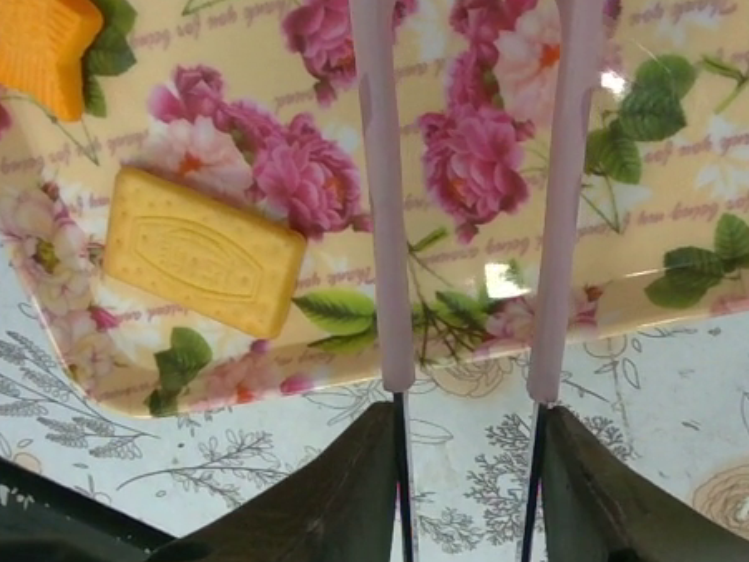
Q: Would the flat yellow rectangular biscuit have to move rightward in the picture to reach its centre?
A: yes
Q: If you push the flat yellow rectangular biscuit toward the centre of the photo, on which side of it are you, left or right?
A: left
